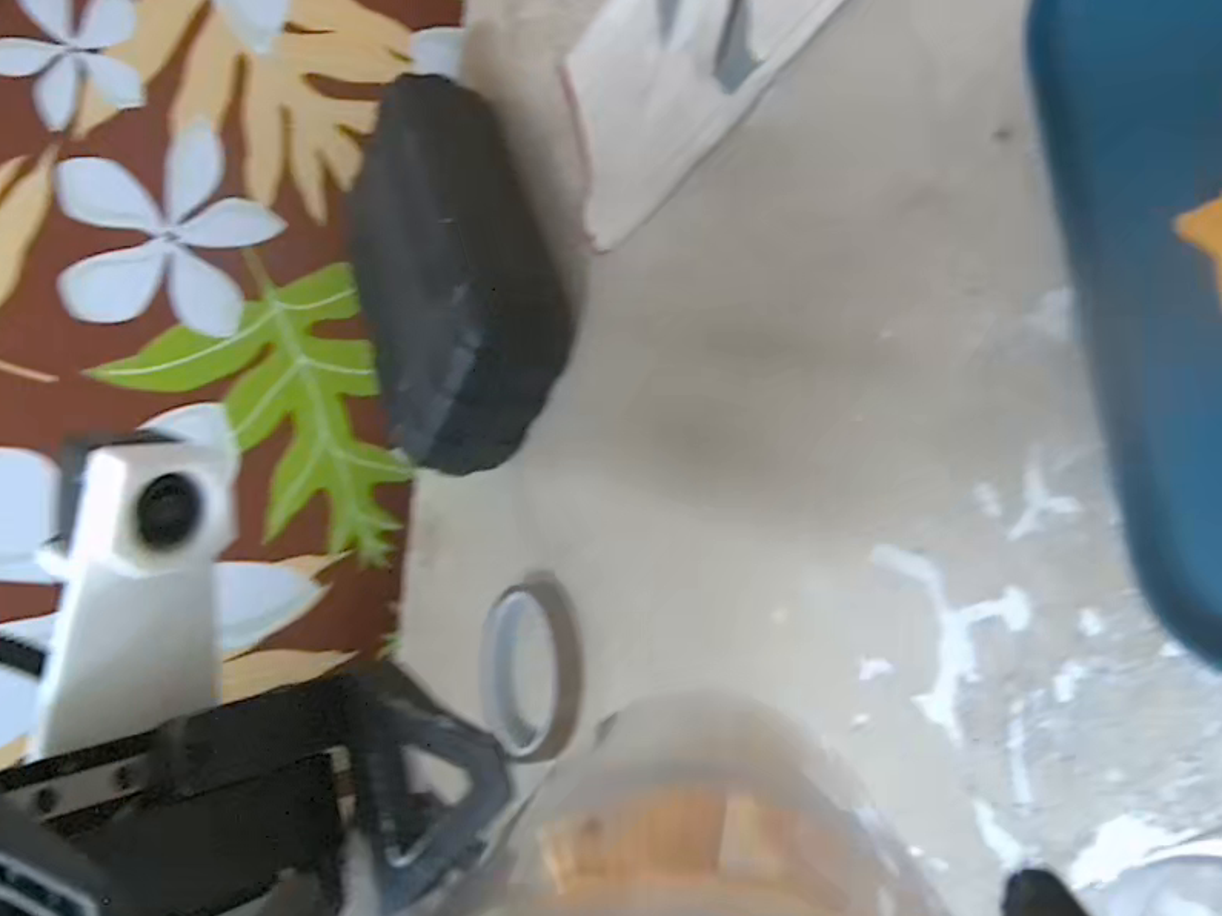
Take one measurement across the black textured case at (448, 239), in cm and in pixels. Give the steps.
Real size ~ 25.0 cm
Edges: (410, 75), (501, 460)
Size in the image = sqrt((501 - 410)**2 + (460 - 75)**2) = 396 px
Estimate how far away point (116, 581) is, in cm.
28.4
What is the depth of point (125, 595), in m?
0.286
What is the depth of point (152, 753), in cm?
28.9
